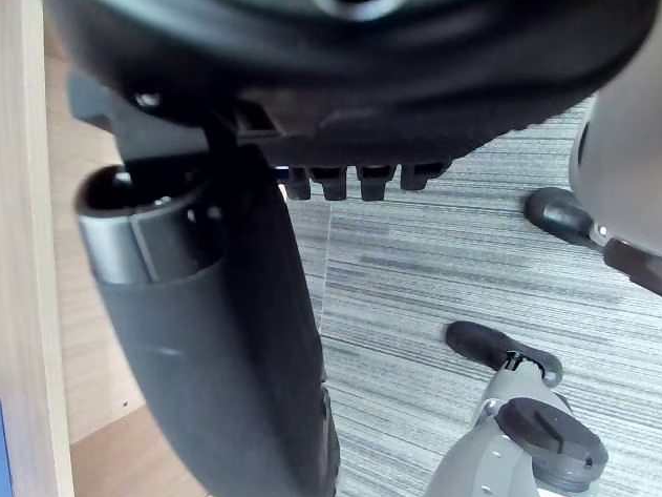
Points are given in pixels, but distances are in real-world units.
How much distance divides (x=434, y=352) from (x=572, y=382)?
22.3 centimetres

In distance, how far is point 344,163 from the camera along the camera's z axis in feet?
0.254

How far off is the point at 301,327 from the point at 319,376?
0.021 metres

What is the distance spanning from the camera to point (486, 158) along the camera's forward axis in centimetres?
52.0

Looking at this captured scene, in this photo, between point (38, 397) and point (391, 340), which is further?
point (391, 340)

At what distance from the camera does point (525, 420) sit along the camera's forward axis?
0.245 metres

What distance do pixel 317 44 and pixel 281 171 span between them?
0.059 meters

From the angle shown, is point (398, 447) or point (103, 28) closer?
point (103, 28)

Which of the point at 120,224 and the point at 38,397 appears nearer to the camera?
the point at 120,224

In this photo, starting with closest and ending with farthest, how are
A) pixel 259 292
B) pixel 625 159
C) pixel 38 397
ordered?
pixel 259 292 → pixel 625 159 → pixel 38 397

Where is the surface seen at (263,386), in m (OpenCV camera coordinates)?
(-0.014, 0.028, 0.065)

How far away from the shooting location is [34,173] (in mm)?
321

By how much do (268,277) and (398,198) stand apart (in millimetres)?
557

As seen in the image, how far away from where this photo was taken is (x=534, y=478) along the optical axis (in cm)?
22.3

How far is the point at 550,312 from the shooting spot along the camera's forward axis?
521 millimetres

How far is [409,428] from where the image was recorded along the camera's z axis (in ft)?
2.137

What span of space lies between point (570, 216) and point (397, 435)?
0.530 m

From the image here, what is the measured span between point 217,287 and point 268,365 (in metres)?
0.021

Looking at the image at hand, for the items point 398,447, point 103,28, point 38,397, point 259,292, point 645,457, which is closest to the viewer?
point 103,28

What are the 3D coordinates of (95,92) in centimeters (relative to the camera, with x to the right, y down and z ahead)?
(-3.4, -2.3, 4.7)

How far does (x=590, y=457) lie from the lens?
0.760 ft

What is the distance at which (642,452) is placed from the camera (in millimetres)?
477

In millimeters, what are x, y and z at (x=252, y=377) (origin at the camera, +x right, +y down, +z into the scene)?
(-15, 25, 63)
